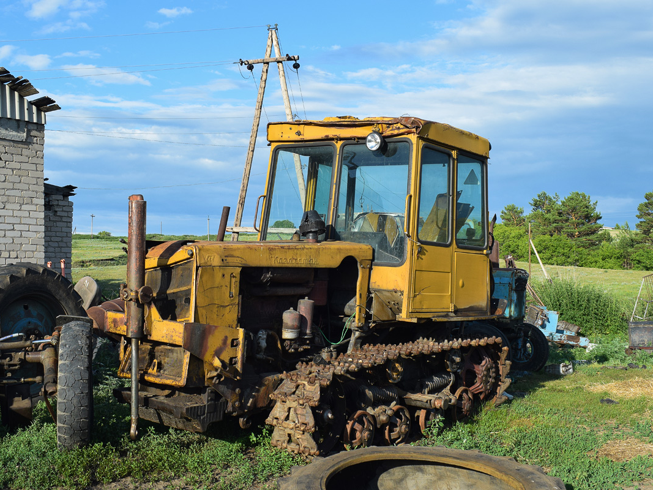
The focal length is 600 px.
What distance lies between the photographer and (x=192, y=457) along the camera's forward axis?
4834 mm

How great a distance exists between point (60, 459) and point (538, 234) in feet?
204

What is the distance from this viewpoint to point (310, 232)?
5846 mm

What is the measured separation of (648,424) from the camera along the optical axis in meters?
6.93

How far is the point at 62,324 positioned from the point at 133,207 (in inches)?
88.4

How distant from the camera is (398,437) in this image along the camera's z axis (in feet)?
18.5

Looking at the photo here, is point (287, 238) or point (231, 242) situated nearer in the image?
point (231, 242)

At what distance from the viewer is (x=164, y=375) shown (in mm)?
4879

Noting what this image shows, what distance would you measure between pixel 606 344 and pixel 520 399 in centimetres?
724

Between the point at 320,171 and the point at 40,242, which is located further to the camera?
the point at 40,242

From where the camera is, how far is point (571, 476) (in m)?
5.10

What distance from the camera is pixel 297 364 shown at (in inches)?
209

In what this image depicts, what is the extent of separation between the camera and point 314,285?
18.8ft

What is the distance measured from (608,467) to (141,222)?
15.1ft

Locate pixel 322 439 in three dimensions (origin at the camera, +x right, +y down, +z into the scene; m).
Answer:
(-0.03, 1.63, 5.00)

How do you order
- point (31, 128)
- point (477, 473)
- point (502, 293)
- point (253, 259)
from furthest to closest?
point (31, 128)
point (502, 293)
point (253, 259)
point (477, 473)

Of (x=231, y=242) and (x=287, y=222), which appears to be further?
(x=287, y=222)

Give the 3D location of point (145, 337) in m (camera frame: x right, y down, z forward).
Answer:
(-1.51, 0.77, 4.94)

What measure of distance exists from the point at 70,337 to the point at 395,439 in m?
3.05

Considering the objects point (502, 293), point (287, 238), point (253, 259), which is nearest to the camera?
point (253, 259)

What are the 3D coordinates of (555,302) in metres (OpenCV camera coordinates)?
(7.04, 1.78, 18.55)

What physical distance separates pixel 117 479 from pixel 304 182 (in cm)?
357

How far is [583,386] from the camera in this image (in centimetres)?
937
